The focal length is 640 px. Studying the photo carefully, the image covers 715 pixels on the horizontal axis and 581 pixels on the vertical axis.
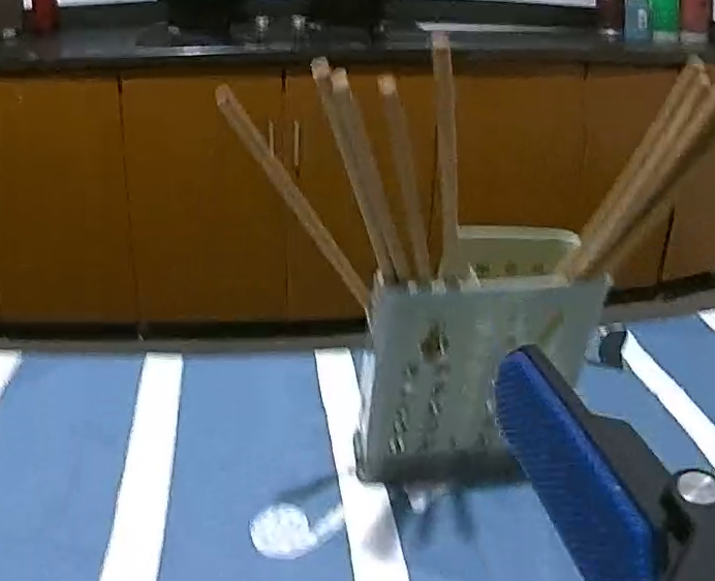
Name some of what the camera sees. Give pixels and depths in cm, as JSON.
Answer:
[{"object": "pale perforated utensil holder", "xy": [463, 371], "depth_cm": 35.4}, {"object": "striped tablecloth", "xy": [81, 537], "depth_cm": 31.9}, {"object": "small pale strainer spoon", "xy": [287, 526], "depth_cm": 35.3}]

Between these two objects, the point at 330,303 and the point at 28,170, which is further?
the point at 330,303

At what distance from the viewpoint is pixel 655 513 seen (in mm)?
77

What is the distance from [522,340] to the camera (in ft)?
1.14

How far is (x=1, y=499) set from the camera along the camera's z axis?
12.94 inches

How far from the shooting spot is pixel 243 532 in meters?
0.34

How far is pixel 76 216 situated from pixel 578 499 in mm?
1536

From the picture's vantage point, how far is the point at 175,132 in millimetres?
1395

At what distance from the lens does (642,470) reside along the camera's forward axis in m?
0.09

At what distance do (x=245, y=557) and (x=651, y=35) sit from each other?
81.12 inches

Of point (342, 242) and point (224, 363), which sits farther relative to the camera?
point (342, 242)

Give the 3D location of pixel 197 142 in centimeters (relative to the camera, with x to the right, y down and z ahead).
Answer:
(-36.8, -34.2, 141.6)

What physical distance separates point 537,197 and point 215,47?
36.50 inches

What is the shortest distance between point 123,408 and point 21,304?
1.31 meters

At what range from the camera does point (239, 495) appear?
37.1 cm

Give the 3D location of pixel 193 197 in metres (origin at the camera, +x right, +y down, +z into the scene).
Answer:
(-0.390, -0.219, 1.477)

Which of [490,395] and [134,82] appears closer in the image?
[490,395]

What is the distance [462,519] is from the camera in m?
0.37
